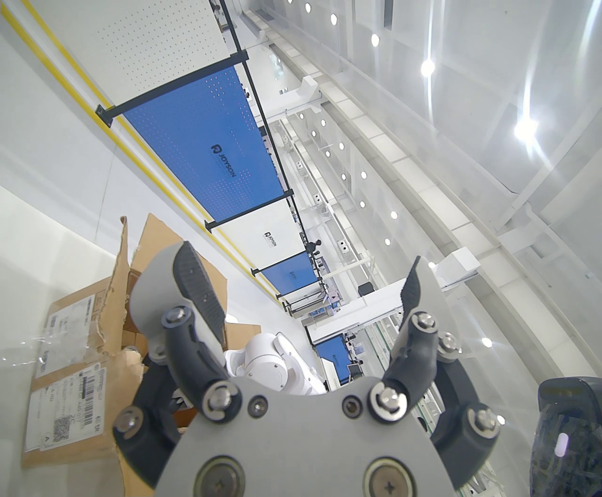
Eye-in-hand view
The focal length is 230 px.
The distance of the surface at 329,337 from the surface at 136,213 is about 6.15 m.
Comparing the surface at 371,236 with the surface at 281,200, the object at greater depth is the surface at 371,236.
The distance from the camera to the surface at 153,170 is 1.95 m.
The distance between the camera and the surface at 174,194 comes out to 2.19 m.
